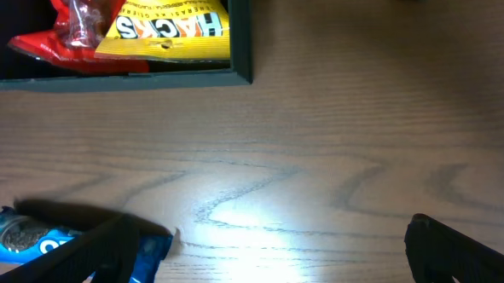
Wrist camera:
To bring the dark container at 43,81 to the yellow packet at 169,26, should the robot move it toward the left or the right side of the image? -> Right
For the dark container at 43,81 to reach the yellow packet at 169,26, which vertical direction in the image does it need to move? -> Up
Moving 30cm along the pointing direction, do the gripper's fingertips overshoot the dark container at 43,81? -> Yes
